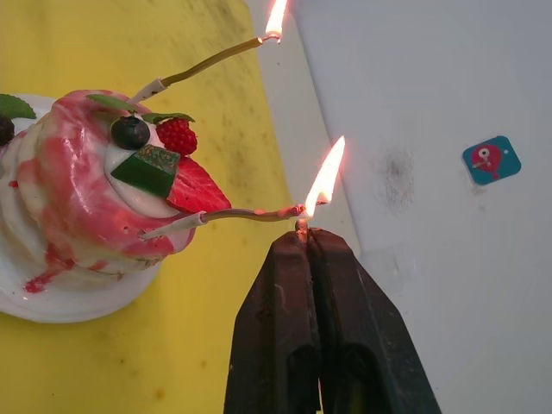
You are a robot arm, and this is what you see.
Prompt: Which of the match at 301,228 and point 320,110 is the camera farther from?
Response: point 320,110

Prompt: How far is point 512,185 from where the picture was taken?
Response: about 51 centimetres

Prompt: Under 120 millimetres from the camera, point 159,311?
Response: no

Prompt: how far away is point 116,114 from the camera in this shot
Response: about 15 centimetres

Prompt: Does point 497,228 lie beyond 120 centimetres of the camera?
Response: no

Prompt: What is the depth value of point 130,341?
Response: about 19 centimetres

